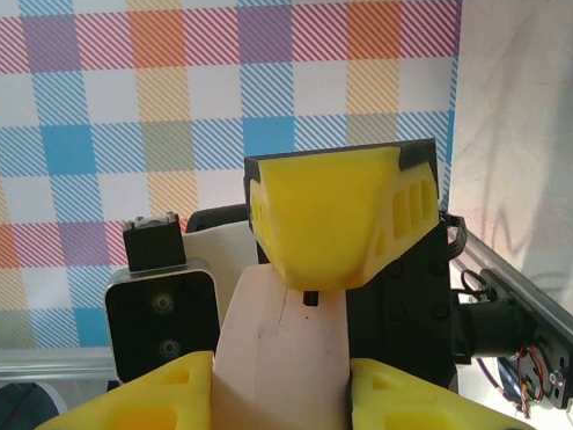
[request] Is the separation between the point at (x=487, y=166) and the camera under 20 cm? Answer yes or no.
[reply] no
[request] The point at (x=70, y=123) and the point at (x=551, y=209): which one is nearer to the camera?
[reply] the point at (x=551, y=209)
[request] Which is further into the scene, the point at (x=53, y=275) or the point at (x=244, y=412)?
[reply] the point at (x=53, y=275)
[request] Would the point at (x=441, y=330) be more than 9.6 cm from the camera in this shot? Answer yes or no.
[reply] yes
